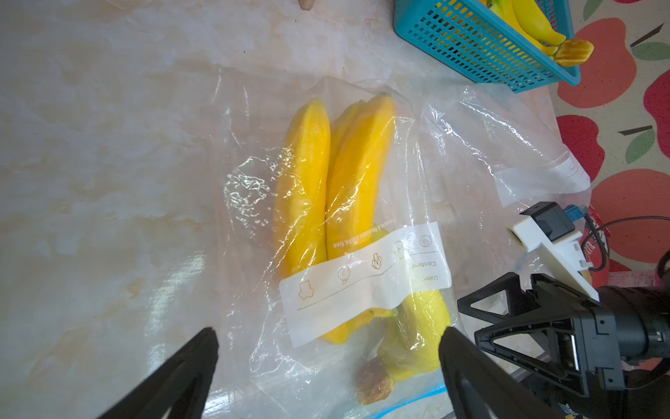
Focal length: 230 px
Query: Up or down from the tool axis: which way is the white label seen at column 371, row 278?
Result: Down.
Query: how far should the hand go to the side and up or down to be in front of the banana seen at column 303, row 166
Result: 0.019 m to the left, 0.036 m up.
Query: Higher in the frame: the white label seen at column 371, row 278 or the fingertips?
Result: The white label seen at column 371, row 278.
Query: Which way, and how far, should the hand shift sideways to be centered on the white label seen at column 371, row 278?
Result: 0.028 m to the right.
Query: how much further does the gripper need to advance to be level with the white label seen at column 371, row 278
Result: 0.063 m.
